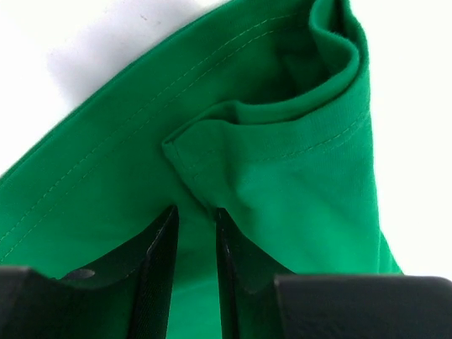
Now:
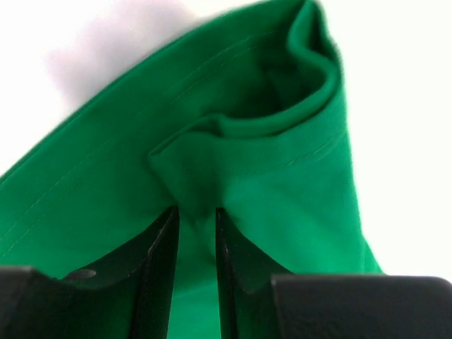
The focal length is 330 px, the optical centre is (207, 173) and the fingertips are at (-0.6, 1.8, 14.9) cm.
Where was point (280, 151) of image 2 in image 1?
[298, 137]
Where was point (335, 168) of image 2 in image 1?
[355, 155]
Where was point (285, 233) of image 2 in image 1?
[302, 223]
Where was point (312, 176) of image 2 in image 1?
[332, 164]
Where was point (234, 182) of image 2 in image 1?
[249, 170]
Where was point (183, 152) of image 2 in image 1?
[197, 140]
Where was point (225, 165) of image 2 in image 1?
[240, 152]
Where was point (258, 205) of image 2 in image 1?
[274, 195]
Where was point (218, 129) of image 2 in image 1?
[234, 116]
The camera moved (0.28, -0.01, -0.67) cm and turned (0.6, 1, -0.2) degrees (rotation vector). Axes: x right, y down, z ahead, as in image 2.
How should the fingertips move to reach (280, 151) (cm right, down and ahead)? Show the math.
Same point in image 1: (298, 137)
Lens distortion: small
Corrected for the turn = (298, 137) rotated by (-0.6, -1, 0.2) degrees = (292, 141)
Parallax in x = 292 - 280 = 12 px
Pixels from centre = 292 - 207 = 85 px
Depth = (focal length * move right - pixels from centre * move ahead) / parallax = (330 * 0.28 - 85 * (-0.67)) / 12 = (92.4 - (-56.95)) / 12 = 149.35 / 12 = 12.4 cm
Right of the camera = (x - centre x) * depth / focal length = (280 - 207) * 12.4 / 330 = 2.7 cm
Down from the camera = (y - centre y) * depth / focal length = (151 - 173) * 12.4 / 330 = -0.8 cm
From the fingertips = (right, down, depth) - fingertips = (2.7, -0.8, 12.4) - (-0.6, 1.8, 14.9) = (3.3, -2.6, -2.5) cm
Would the fingertips close on that exact spot? no
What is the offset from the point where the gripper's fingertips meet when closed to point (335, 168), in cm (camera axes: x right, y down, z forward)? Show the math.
Same point in image 1: (355, 155)
Lens distortion: small
Corrected for the turn = (355, 155) rotated by (-0.6, -1, 0.2) degrees = (348, 159)
Parallax in x = 348 - 335 = 13 px
Pixels from centre = 348 - 207 = 141 px
Depth = (focal length * move right - pixels from centre * move ahead) / parallax = (330 * 0.28 - 141 * (-0.67)) / 13 = (92.4 - (-94.47)) / 13 = 186.87 / 13 = 14.4 cm
Right of the camera = (x - centre x) * depth / focal length = (335 - 207) * 14.4 / 330 = 5.6 cm
Down from the camera = (y - centre y) * depth / focal length = (168 - 173) * 14.4 / 330 = -0.2 cm
From the fingertips = (right, down, depth) - fingertips = (5.6, -0.2, 14.4) - (-0.6, 1.8, 14.9) = (6.2, -2.0, -0.5) cm
Would the fingertips close on that exact spot? no
